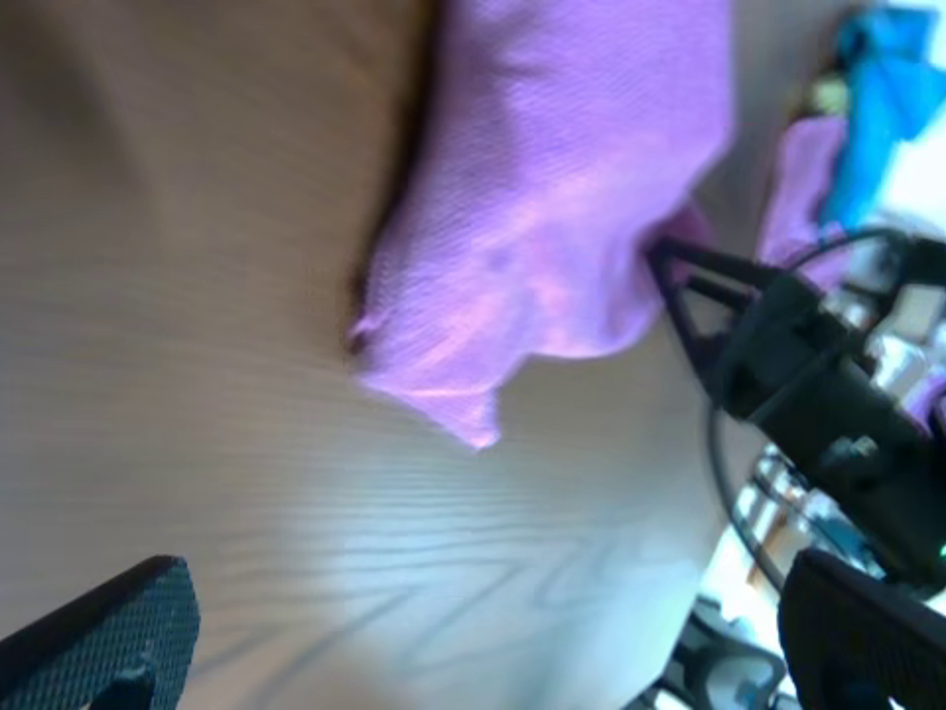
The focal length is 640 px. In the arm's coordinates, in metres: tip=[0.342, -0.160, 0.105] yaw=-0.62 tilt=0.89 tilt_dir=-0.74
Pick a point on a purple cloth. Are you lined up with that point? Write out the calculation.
Purple cloth: at (582, 117)
Going straight down, the gripper lands at: (107, 333)
Error right in the picture ≈ 0.144 m
Error up in the picture ≈ 0.036 m
Picture right, in the arm's axes = (cos(yaw), sin(yaw)) = (cos(-0.62), sin(-0.62)) = (0.814, -0.581)
Picture up, in the arm's axes = (-sin(yaw), cos(yaw)) = (0.581, 0.814)
Move = error right × picture right + error up × picture up = 0.144 × (0.814, -0.581) + 0.036 × (0.581, 0.814) = (0.138, -0.054) m
New position = tip + move = (0.342, -0.160) + (0.138, -0.054) = (0.480, -0.214) m
Distance to move = √(0.138² + (-0.054)²) = 0.148 m
Lined up (within 0.02 m)? 0.148 ≥ 0.02, so no
